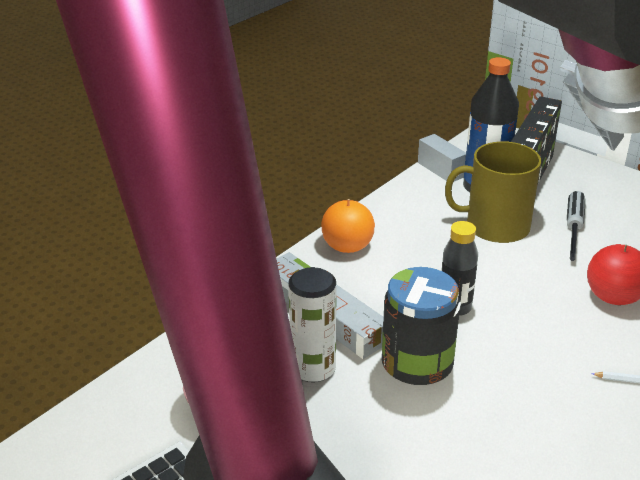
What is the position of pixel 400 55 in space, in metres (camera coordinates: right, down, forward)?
(0.290, -0.664, 3.272)

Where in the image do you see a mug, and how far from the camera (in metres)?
(498, 192), 1.238 metres

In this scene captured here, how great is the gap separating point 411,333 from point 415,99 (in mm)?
2073

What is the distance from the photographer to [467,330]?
1.132m

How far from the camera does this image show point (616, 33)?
54.2 centimetres

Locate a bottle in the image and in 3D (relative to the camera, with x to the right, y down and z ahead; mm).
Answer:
(462, 262), at (173, 27, 1106)

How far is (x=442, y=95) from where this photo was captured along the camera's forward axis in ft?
9.876

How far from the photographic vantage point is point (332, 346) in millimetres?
1037

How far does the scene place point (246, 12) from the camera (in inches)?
139.11

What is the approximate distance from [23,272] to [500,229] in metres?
1.378

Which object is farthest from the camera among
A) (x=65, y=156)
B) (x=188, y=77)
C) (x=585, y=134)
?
(x=65, y=156)

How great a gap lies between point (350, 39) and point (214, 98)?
2993 mm

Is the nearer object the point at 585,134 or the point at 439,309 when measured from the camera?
the point at 439,309

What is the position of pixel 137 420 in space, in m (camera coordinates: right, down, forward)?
(-0.203, 0.201, 1.011)

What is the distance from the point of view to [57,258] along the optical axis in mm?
2281

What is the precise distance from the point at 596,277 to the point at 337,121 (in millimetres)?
1795

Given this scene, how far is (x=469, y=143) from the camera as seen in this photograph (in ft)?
4.446

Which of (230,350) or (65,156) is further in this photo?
(65,156)

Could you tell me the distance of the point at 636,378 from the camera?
3.445ft
